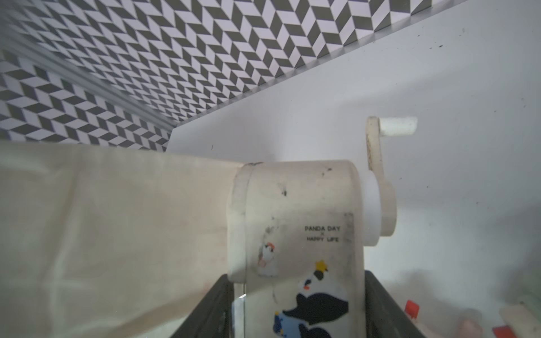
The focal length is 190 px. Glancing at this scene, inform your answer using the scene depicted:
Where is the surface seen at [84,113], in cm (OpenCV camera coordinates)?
(-48.8, -13.8, 48.7)

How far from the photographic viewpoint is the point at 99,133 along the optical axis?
512mm

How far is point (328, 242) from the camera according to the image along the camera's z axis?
71 millimetres

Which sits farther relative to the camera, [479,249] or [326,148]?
[326,148]

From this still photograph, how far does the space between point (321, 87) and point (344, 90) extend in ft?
0.135

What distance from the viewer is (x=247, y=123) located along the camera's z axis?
0.388 metres

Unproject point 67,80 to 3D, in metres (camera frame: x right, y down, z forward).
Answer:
(-0.498, -0.204, 0.457)

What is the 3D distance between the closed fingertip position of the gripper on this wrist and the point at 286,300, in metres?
0.024

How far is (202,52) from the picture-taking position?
37.4 centimetres

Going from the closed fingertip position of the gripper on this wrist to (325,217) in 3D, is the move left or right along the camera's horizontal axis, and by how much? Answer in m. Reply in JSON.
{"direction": "right", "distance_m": 0.019}

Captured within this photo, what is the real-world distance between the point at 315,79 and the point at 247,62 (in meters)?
0.144

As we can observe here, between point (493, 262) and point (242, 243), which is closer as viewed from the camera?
point (242, 243)

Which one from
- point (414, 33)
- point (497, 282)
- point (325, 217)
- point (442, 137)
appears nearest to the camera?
point (325, 217)

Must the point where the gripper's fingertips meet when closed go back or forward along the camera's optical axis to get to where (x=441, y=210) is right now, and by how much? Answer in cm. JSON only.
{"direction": "forward", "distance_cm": 8.7}

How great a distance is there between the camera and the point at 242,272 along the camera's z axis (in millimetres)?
74

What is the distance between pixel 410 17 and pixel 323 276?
348 mm

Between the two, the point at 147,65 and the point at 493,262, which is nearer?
the point at 493,262

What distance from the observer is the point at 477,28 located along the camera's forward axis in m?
0.221

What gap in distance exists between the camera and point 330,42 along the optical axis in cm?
31.2

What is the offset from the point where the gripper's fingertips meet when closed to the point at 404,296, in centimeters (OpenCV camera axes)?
(12.0, 5.7, 7.8)

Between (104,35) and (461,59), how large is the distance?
58.4 cm

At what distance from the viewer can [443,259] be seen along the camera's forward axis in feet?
0.556

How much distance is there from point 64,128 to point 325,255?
0.670 meters

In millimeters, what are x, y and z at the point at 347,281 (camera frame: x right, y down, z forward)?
(27, 39, 71)

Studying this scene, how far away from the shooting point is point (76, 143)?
47.8cm

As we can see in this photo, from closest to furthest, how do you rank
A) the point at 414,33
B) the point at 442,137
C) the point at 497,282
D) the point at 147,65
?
the point at 497,282 → the point at 442,137 → the point at 414,33 → the point at 147,65

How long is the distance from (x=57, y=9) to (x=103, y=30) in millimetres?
63
